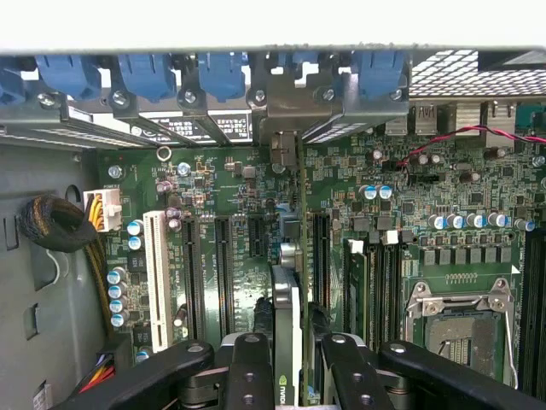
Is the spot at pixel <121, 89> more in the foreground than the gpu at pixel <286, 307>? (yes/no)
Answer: yes
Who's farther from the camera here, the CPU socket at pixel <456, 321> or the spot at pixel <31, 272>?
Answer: the CPU socket at pixel <456, 321>
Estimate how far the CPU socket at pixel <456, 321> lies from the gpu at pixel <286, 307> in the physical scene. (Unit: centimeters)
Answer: 14.8 cm
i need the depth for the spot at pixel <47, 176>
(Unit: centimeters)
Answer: 16.6 cm
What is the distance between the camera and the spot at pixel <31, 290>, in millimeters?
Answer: 153 mm
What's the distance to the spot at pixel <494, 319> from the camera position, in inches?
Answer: 8.9 in
